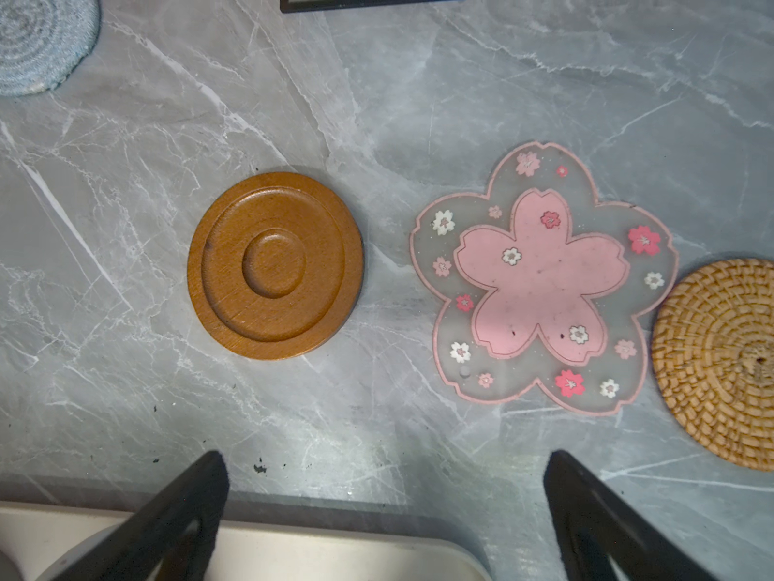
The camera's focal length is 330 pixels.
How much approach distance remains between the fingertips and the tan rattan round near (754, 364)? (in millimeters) 77 mm.
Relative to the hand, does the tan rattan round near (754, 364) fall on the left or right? Right.
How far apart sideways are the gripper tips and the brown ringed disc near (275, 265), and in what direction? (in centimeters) Left by 6.6 cm.
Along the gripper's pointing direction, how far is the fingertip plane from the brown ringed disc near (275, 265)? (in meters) 0.127 m.
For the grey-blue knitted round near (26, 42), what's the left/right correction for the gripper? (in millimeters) Left by 256 mm.
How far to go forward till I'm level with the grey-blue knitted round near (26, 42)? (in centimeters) 22.5 cm.
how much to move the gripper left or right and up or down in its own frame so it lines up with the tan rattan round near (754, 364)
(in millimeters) Right by 206 mm, down by 31 mm.
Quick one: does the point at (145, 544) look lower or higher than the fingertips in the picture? Lower.
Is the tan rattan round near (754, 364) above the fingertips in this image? Yes.
